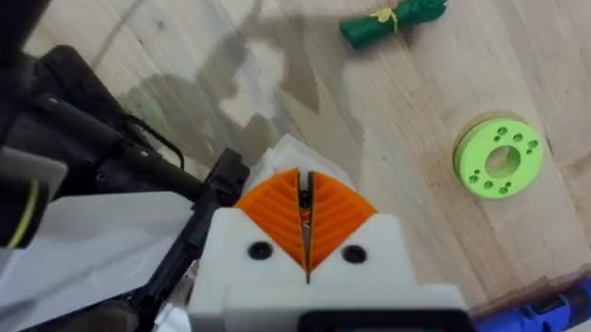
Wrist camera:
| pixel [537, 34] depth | 33.9 cm |
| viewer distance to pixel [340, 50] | 34.5 cm |
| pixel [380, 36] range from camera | 32.7 cm |
